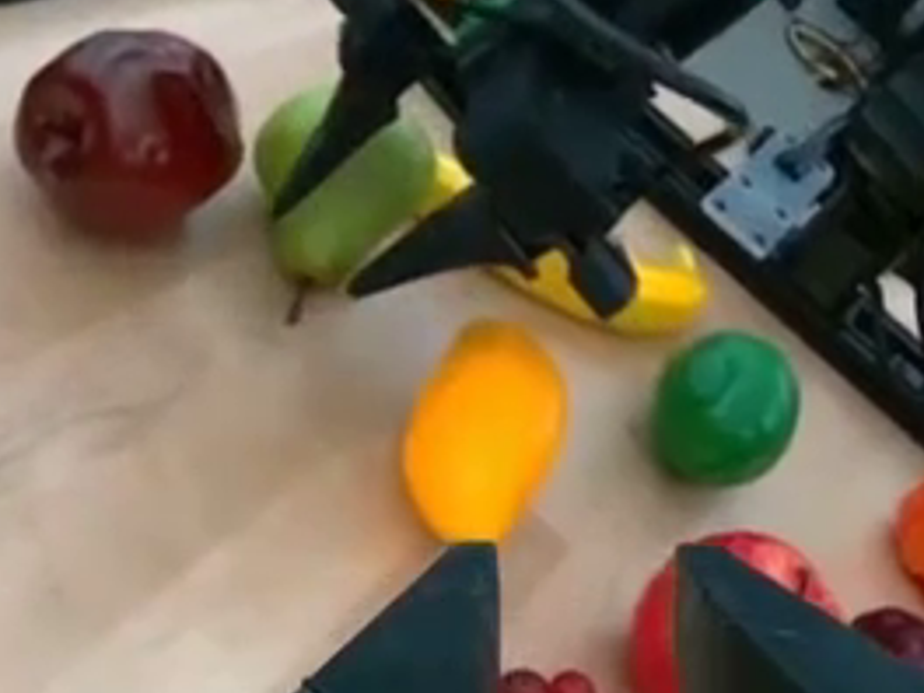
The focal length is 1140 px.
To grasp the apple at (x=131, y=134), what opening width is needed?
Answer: About 0.079 metres
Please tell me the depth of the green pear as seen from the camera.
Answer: About 0.469 metres
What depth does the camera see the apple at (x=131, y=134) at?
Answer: About 0.402 metres
